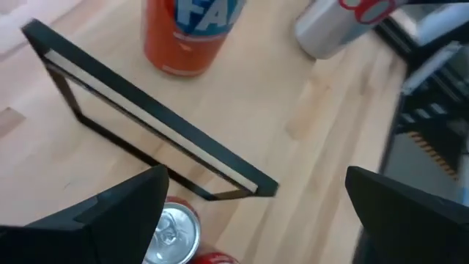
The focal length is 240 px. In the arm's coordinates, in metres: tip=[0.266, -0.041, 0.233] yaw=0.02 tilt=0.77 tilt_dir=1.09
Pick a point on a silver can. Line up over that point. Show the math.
Silver can: at (174, 242)
Where the gripper would land: (170, 197)
Error right in the picture ≈ -0.013 m
Error up in the picture ≈ -0.042 m
Picture right, in the arm's axes = (cos(yaw), sin(yaw)) = (cos(0.02), sin(0.02)) = (1.000, 0.020)
Picture up, in the arm's axes = (-sin(yaw), cos(yaw)) = (-0.020, 1.000)
Move = error right · picture right + error up · picture up = -0.013 · (1.000, 0.020) + (-0.042) · (-0.020, 1.000) = (-0.012, -0.042) m
New position = tip + move = (0.266, -0.041) + (-0.012, -0.042) = (0.254, -0.083) m
Length of the move = √((-0.012)² + (-0.042)²) = 0.044 m
Lined up already (within 0.02 m)? 0.044 ≥ 0.02, so no
